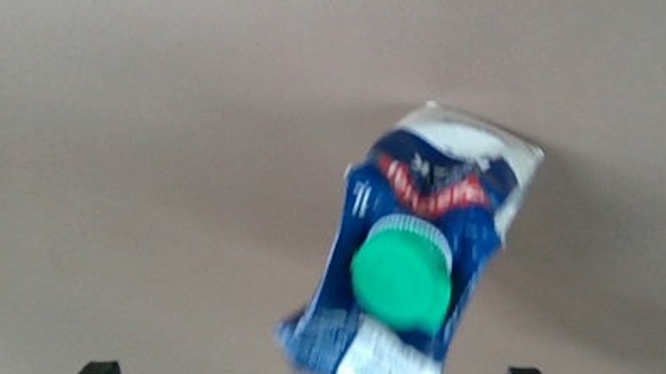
the green cap at (402,285) how wide
Report lengths in centimetres. Roughly is fine. Don't use digits. Answer: Three centimetres.
What is the depth value of the green cap at (402,285) in centimetres? Roughly is fine. Don't use digits. Answer: Twenty-two centimetres.
